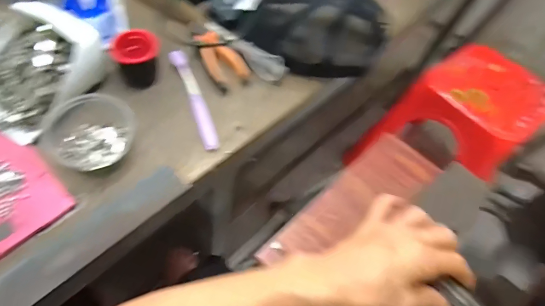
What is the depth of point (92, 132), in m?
0.43
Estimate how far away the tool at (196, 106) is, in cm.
50.3
